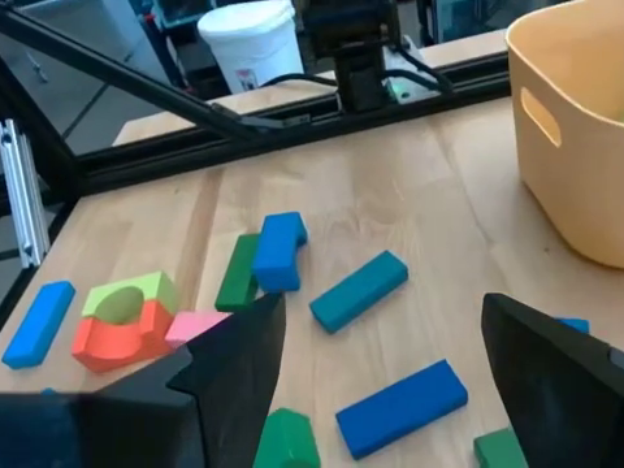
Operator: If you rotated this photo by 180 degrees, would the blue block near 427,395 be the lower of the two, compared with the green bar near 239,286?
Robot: no
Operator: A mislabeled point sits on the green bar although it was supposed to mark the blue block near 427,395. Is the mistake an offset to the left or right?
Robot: left
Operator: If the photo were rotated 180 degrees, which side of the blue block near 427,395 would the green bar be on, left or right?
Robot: right
